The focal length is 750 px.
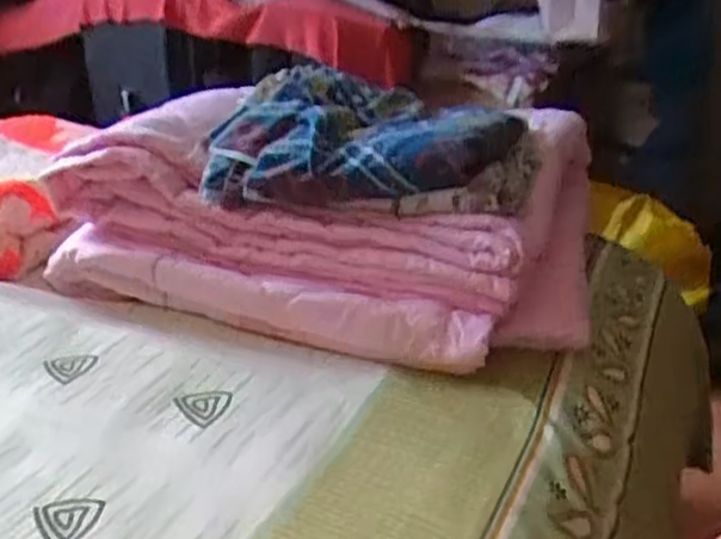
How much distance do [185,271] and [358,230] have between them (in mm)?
174

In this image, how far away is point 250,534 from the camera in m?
0.511

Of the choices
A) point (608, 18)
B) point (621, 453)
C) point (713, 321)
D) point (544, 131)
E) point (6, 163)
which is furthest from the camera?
point (713, 321)

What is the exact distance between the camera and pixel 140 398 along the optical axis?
2.117ft

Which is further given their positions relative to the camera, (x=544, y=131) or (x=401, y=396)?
(x=544, y=131)

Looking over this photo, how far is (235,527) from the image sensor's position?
1.704 feet

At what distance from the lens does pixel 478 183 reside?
675mm

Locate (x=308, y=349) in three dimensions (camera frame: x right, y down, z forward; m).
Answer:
(-0.049, 0.076, 0.707)

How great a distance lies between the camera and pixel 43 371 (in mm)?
690

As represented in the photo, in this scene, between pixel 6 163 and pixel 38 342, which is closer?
pixel 38 342

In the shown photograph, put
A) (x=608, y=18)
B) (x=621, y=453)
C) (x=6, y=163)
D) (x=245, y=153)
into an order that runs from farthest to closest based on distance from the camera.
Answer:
(x=608, y=18) > (x=6, y=163) > (x=245, y=153) > (x=621, y=453)

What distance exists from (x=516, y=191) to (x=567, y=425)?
22.5cm

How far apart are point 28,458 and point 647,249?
1.100m

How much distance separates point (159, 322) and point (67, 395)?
129 millimetres

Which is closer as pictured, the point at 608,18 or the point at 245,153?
the point at 245,153

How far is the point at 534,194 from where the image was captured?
2.414 feet

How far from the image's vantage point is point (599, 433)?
2.079ft

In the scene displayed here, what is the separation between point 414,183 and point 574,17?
749 mm

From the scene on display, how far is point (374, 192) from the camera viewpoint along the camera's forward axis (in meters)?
0.719

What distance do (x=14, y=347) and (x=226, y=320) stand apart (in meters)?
0.205

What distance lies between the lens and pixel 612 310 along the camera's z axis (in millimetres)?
788

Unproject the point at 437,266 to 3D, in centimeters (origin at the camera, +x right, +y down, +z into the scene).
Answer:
(7.0, -0.3, 68.6)

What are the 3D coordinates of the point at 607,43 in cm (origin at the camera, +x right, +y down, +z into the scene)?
(42.1, -38.6, 128.6)
